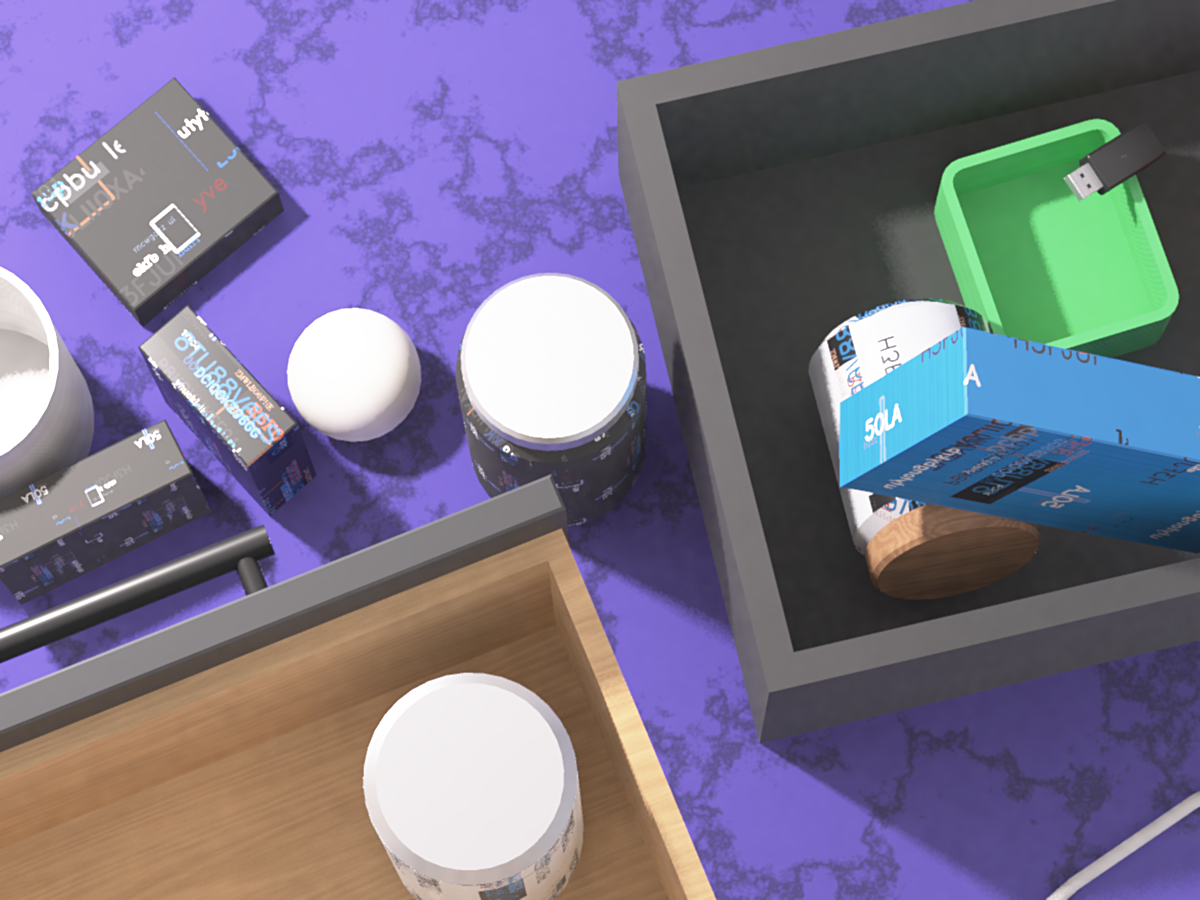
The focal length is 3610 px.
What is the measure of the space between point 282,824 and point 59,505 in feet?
0.98

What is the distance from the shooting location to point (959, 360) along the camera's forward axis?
53.39 inches

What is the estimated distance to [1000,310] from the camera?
156.5cm

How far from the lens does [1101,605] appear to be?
1.42 m

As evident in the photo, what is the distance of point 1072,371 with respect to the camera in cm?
137.5

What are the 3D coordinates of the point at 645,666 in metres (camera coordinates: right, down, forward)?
(0.019, 0.092, 1.534)

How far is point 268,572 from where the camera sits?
1.55 metres

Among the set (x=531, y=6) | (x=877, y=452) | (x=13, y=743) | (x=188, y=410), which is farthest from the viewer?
(x=531, y=6)

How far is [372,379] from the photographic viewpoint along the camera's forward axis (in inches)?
59.49

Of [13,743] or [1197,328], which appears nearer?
[13,743]

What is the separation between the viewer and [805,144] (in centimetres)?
156.5

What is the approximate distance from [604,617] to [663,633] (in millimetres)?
26

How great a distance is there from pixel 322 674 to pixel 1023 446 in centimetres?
33.4

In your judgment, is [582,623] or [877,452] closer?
[582,623]

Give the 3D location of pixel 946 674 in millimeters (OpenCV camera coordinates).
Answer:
(141, 91, 1467)

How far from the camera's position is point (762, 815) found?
1518 mm

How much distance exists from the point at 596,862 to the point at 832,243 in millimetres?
434

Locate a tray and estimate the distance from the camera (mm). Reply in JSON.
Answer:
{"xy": [1055, 247], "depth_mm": 1572}

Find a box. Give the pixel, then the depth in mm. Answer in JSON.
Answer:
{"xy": [228, 410], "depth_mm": 1471}
